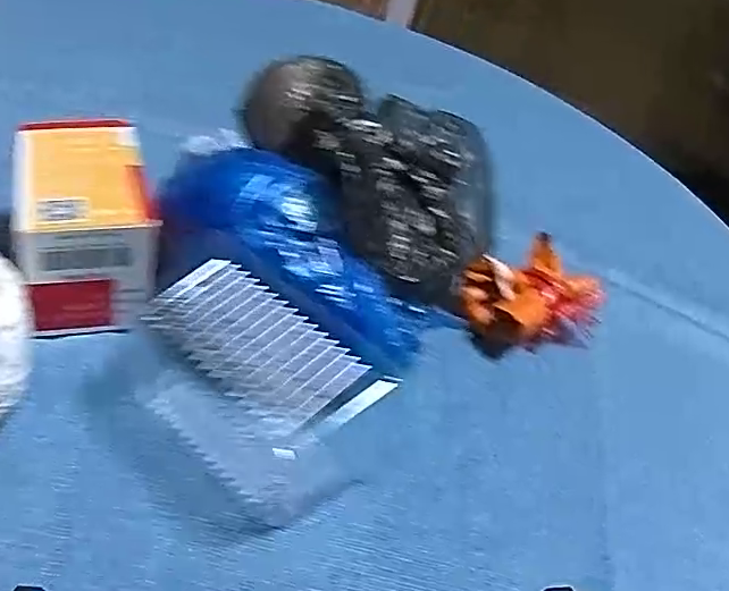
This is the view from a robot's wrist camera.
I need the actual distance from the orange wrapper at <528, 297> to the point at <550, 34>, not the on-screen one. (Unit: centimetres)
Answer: 249.3 centimeters
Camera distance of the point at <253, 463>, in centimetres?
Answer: 21.9 centimeters
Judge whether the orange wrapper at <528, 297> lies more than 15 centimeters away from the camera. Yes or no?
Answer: yes
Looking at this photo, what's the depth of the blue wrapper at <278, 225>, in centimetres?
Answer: 23.3 centimeters
